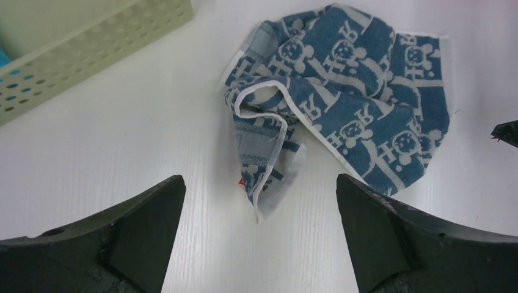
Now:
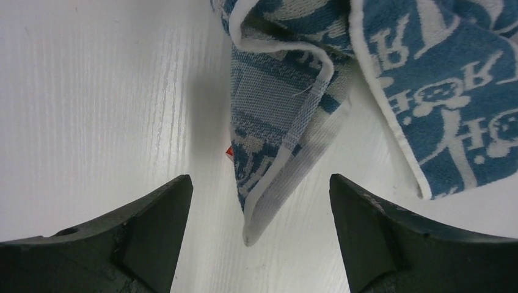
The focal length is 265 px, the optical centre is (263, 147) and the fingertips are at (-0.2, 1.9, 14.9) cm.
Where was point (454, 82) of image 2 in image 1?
[356, 122]
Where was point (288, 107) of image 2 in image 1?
[268, 146]
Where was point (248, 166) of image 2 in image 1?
[252, 181]
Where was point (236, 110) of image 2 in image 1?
[241, 155]
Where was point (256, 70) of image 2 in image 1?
[249, 133]
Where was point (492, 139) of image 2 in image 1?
[398, 153]
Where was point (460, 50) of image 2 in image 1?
[346, 105]
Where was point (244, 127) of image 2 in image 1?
[247, 162]
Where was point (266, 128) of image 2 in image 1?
[258, 159]
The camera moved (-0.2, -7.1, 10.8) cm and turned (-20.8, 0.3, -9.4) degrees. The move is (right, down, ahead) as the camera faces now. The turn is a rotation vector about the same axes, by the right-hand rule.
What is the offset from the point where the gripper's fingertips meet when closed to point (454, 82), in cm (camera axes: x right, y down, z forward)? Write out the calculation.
In image 1: (356, 122)
Lens distortion: small
Without the rotation = (356, 122) rotated by (20.8, -0.3, 9.4) degrees = (375, 35)
Shift in x = 375 - 454 = -79 px
Pixels from centre = 375 - 263 = 112 px
Depth = (focal length * move right - pixels from centre * move ahead) / shift = (265 * (-0.2) - 112 * 10.8) / (-79) = (-53 - 1209.6) / (-79) = -1262.6 / (-79) = 16.0 cm
Right of the camera = (x - centre x) * depth / focal length = (454 - 263) * 16.0 / 265 = 11.5 cm
Down from the camera = (y - centre y) * depth / focal length = (82 - 147) * 16.0 / 265 = -3.9 cm
From the fingertips = (right, down, depth) - fingertips = (11.5, -3.9, 16.0) - (-0.2, 1.9, 14.9) = (11.7, -5.8, 1.1) cm
If I closed now, would that point be between the fingertips? no
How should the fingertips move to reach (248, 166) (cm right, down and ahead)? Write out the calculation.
In image 1: (252, 181)
Lens distortion: small
Without the rotation = (252, 181) rotated by (20.8, -0.3, 9.4) degrees = (253, 81)
Shift in y = 81 - 166 = -85 px
Pixels from centre = 81 - 147 = -66 px
Depth = (focal length * move down - pixels from centre * move ahead) / shift = (265 * (-7.1) - (-66) * 10.8) / (-85) = (-1881.5 - (-712.8)) / (-85) = -1168.7 / (-85) = 13.7 cm
Right of the camera = (x - centre x) * depth / focal length = (248 - 263) * 13.7 / 265 = -0.8 cm
Down from the camera = (y - centre y) * depth / focal length = (166 - 147) * 13.7 / 265 = 1.0 cm
From the fingertips = (right, down, depth) - fingertips = (-0.8, 1.0, 13.7) - (-0.2, 1.9, 14.9) = (-0.6, -0.9, -1.2) cm
If I closed now, would that point be between the fingertips? maybe
